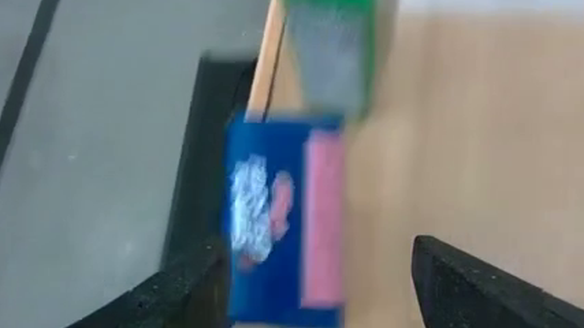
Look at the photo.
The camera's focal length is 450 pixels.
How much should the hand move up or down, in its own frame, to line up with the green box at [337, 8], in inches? 2.3 in up
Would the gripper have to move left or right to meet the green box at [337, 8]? Right
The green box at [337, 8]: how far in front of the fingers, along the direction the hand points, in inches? 3.9 in
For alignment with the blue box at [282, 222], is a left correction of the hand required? Yes
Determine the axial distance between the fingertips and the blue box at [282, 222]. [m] 0.031 m
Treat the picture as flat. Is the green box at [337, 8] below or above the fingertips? Above
